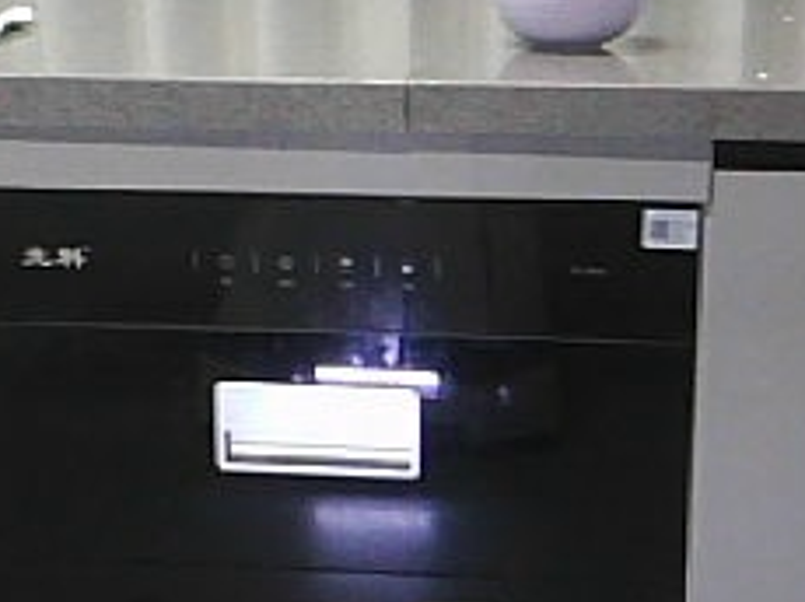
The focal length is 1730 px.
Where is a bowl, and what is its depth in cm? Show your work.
Position in the image: (568, 8)
Edges: (498, 8), (638, 8)
Size in pixels = 638 − 498 = 140 px
Actual size ≈ 11.1 cm
Distance from the camera = focal length × actual size ÷ size in pixels = 1730 × 11.1 ÷ 140 = 137.2 cm
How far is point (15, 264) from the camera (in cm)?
134.0
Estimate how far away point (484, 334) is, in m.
1.321
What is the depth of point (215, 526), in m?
1.390
